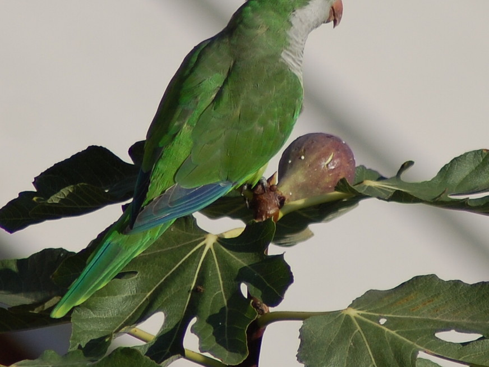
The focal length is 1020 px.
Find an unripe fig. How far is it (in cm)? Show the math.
Pixel: (314, 166)
Edge pixels: (277, 185), (350, 148)
Size in pixels = √((350 − 277)² + (185 − 148)²) = 82 px
Real size ≈ 4.8 cm
Distance from the camera = focal length × real size ÷ size in pixels = 1020 × 4.8 ÷ 82 = 59.7 cm
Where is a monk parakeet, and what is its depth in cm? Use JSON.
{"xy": [219, 114], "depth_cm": 68.4}
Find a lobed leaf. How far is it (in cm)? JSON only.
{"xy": [71, 189], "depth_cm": 57.7}
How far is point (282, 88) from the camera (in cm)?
72.2
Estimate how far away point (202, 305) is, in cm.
54.6
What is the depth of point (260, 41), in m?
0.744
